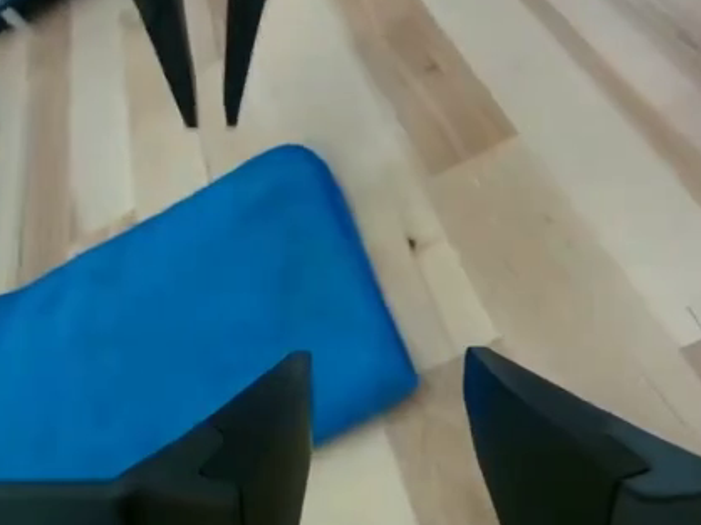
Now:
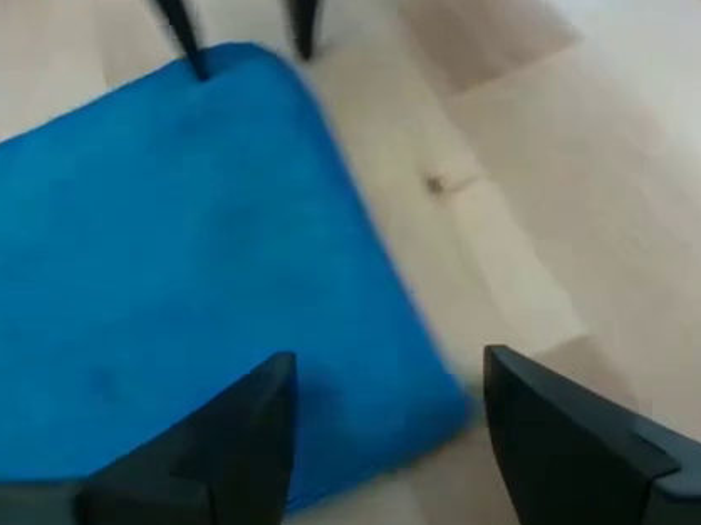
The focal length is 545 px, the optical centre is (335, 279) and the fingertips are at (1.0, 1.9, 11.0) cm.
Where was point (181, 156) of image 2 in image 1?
[252, 231]
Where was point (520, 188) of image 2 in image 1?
[461, 245]
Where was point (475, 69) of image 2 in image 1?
[445, 157]
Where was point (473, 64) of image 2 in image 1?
[444, 153]
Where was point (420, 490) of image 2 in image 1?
[391, 435]
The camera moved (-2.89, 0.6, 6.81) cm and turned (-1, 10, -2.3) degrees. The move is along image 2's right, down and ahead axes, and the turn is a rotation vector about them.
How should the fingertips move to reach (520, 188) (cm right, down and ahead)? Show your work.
In image 1: (461, 245)
Lens distortion: small
Without the rotation = (461, 245) rotated by (1, -10, 2.3) degrees = (365, 239)
Shift in x = 365 - 520 = -155 px
Pixels from centre = 365 - 335 = 30 px
Depth = (focal length * move right - pixels from centre * move ahead) / shift = (545 * (-2.89) - 30 * 6.81) / (-155) = (-1575.05 - 204.3) / (-155) = -1779.35 / (-155) = 11.5 cm
Right of the camera = (x - centre x) * depth / focal length = (520 - 335) * 11.5 / 545 = 3.9 cm
Down from the camera = (y - centre y) * depth / focal length = (188 - 279) * 11.5 / 545 = -1.9 cm
From the fingertips = (right, down, depth) - fingertips = (3.9, -1.9, 11.5) - (1.0, 1.9, 11.0) = (2.9, -3.8, 0.5) cm
Between the fingers? no
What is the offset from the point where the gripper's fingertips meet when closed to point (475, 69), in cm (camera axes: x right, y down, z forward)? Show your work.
In image 1: (445, 157)
Lens distortion: small
Without the rotation = (445, 157) rotated by (1, -10, 2.3) degrees = (354, 152)
Shift in x = 354 - 475 = -121 px
Pixels from centre = 354 - 335 = 19 px
Depth = (focal length * move right - pixels from centre * move ahead) / shift = (545 * (-2.89) - 19 * 6.81) / (-121) = (-1575.05 - 129.39) / (-121) = -1704.44 / (-121) = 14.1 cm
Right of the camera = (x - centre x) * depth / focal length = (475 - 335) * 14.1 / 545 = 3.6 cm
Down from the camera = (y - centre y) * depth / focal length = (69 - 279) * 14.1 / 545 = -5.4 cm
From the fingertips = (right, down, depth) - fingertips = (3.6, -5.4, 14.1) - (1.0, 1.9, 11.0) = (2.6, -7.3, 3.1) cm
Between the fingers? no
